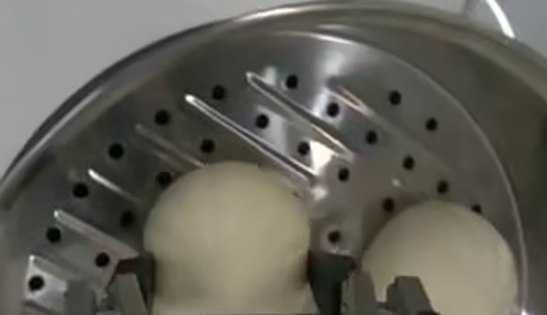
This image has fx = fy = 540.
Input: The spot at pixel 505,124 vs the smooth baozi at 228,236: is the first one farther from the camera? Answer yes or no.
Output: yes
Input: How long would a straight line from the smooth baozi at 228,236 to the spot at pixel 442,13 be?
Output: Roughly 116 millimetres in a straight line.
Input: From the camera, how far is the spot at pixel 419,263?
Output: The depth is 248 millimetres.
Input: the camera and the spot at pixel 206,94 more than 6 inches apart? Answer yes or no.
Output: yes
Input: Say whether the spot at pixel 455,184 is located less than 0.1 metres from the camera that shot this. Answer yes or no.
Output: no
